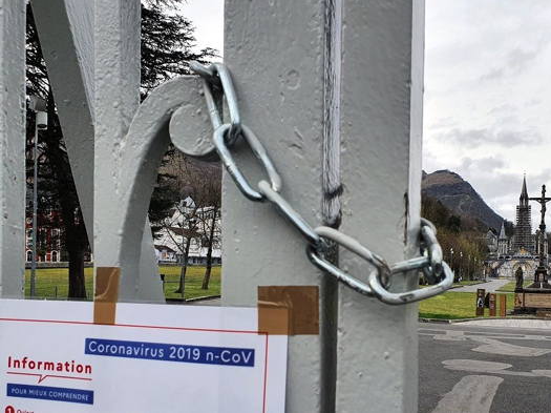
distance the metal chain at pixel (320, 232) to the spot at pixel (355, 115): 10 centimetres
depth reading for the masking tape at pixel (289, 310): 63 centimetres
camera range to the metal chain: 61 centimetres
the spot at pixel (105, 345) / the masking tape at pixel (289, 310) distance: 17 centimetres
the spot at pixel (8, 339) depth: 66 centimetres
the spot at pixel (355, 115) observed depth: 62 centimetres
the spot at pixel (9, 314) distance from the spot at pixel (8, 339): 2 centimetres
